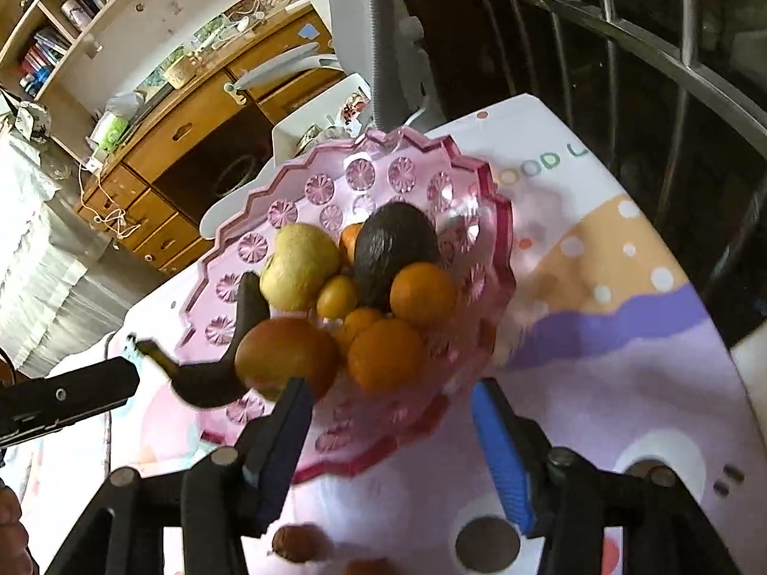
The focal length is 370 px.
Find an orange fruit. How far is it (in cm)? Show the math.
Position in the image: (421, 291)
Opposite edges: (390, 294), (456, 294)
Apparent span = 456 - 390 = 66 px
Real span ≈ 3.9 cm
Depth = focal length * real span / apparent span = 370 * 3.9 / 66 = 21.9 cm
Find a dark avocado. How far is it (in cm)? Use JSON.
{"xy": [398, 235], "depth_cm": 23.3}
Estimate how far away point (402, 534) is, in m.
0.202
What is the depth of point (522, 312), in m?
0.242
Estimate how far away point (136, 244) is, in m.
1.229
